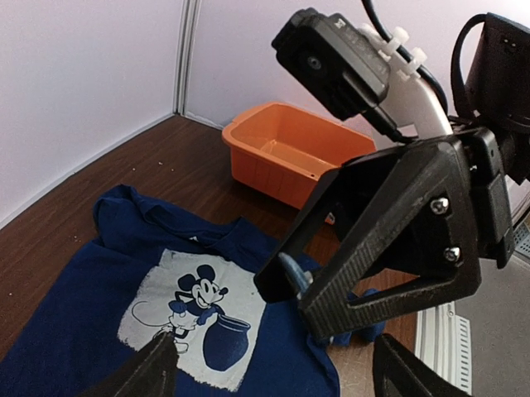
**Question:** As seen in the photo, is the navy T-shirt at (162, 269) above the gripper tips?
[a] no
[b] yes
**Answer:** [b]

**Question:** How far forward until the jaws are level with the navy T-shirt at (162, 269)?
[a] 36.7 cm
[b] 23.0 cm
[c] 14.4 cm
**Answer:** [b]

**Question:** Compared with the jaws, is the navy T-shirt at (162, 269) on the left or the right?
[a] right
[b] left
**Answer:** [b]

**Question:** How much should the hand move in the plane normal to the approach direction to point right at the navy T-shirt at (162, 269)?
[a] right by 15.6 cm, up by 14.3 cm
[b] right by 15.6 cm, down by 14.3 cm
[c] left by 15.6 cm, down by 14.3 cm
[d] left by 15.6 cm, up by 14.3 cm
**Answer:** [c]

